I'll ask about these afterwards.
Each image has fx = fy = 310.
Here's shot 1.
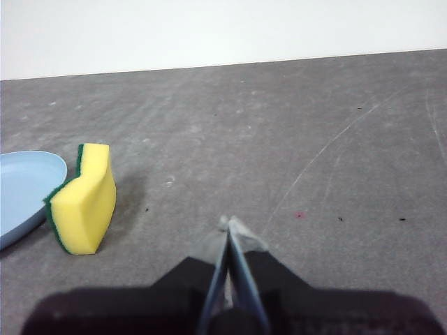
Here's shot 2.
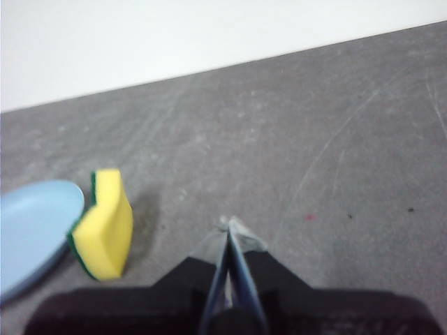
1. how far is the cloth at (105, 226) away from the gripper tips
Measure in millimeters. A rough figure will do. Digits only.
190
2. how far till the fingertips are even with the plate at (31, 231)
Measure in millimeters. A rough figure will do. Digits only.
222
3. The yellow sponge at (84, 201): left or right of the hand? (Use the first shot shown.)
left
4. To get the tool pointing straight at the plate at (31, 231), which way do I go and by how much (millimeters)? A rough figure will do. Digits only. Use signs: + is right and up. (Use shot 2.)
(-244, -145)
